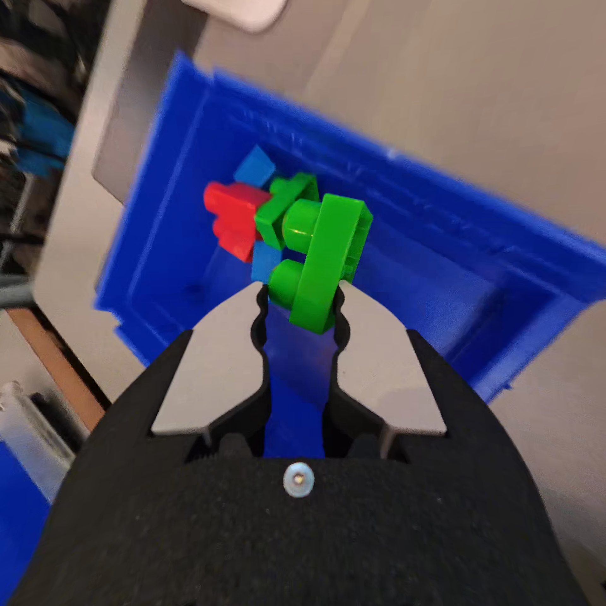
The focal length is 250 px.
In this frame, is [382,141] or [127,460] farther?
[382,141]

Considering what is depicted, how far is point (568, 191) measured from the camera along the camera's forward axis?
0.577 feet

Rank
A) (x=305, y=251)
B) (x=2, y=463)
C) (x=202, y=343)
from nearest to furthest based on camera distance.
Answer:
1. (x=202, y=343)
2. (x=305, y=251)
3. (x=2, y=463)

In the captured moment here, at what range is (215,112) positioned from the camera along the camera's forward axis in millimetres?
207

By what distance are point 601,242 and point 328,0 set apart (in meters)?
0.300

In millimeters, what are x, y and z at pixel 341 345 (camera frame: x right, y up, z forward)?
(15, -17, 101)

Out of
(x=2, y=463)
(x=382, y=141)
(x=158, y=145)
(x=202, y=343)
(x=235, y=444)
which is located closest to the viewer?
(x=235, y=444)

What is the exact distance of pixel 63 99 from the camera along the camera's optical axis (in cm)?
154.5

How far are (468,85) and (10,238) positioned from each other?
1094mm

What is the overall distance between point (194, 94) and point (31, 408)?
0.493 metres

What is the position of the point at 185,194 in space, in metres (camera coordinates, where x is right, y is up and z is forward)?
(-0.107, 0.098, 0.231)

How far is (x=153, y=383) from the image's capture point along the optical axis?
7.3 cm

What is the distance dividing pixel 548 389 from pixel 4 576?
0.639 metres

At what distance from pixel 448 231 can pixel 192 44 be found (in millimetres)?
363

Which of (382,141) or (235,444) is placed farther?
(382,141)

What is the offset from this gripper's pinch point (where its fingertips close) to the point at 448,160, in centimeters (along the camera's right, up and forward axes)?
(11.7, 10.4, 6.0)

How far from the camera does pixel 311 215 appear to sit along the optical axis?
0.124 m

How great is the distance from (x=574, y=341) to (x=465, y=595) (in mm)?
222

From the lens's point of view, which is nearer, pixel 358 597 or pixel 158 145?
pixel 358 597

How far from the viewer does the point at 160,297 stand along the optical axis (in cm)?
27.7

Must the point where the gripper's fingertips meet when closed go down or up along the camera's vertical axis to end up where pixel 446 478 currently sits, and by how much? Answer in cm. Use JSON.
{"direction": "down", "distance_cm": 4.6}

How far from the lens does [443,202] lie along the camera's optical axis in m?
0.132

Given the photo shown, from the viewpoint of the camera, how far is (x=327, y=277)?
11.8 centimetres

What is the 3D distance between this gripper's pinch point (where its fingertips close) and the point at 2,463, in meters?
0.617

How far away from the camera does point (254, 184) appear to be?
9.20 inches

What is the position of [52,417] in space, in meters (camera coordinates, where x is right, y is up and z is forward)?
(-0.407, -0.186, 0.413)

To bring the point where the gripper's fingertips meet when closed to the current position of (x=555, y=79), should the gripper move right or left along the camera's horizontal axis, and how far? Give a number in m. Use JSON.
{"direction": "right", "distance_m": 0.174}
